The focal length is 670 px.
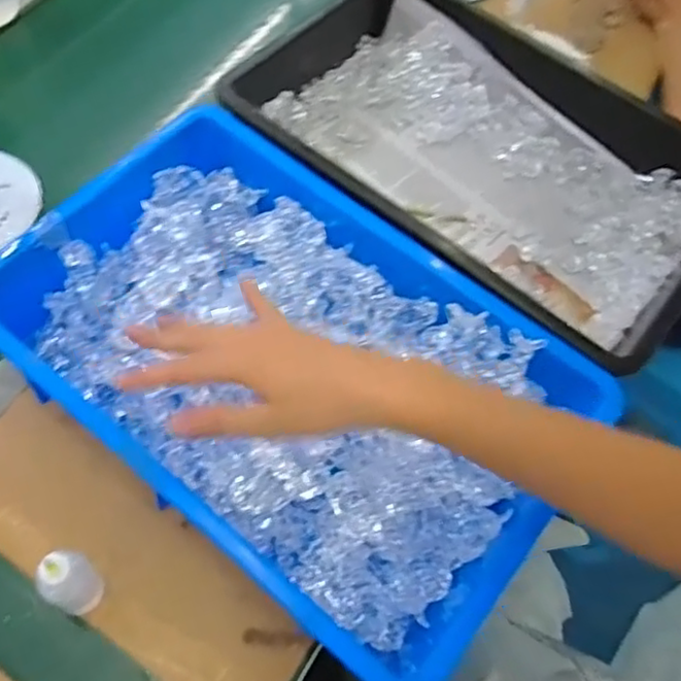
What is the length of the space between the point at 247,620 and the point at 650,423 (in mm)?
733

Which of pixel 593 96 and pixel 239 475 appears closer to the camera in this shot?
pixel 239 475

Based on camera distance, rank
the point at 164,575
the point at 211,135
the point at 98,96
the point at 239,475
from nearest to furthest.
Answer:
1. the point at 239,475
2. the point at 164,575
3. the point at 211,135
4. the point at 98,96

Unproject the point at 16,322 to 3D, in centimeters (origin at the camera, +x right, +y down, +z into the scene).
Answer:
(-25.0, -1.3, 48.9)

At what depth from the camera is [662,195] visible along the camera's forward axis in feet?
2.21

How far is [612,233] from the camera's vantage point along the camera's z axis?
0.67 metres

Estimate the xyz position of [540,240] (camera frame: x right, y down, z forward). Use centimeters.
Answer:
(18.4, -9.3, 67.7)

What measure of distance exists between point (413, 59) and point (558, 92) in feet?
0.48

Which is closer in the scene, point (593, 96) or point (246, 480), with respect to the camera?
point (246, 480)

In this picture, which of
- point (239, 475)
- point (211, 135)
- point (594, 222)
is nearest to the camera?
point (239, 475)

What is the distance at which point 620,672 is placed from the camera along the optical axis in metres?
1.09

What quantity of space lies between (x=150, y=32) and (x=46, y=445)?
637 millimetres

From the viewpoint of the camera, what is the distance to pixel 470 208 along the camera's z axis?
0.68 meters

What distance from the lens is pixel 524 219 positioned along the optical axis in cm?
70.1

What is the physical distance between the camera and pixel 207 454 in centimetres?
42.5

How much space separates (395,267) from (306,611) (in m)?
0.28

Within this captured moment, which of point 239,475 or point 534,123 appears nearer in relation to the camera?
point 239,475

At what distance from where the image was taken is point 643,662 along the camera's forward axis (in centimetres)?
106.8

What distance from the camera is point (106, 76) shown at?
865mm

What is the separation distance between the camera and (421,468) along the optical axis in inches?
18.78

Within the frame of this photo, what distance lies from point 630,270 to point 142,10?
0.68m

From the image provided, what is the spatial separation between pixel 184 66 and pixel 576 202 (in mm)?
589

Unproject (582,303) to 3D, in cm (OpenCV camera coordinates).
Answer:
(21.1, -3.1, 63.7)
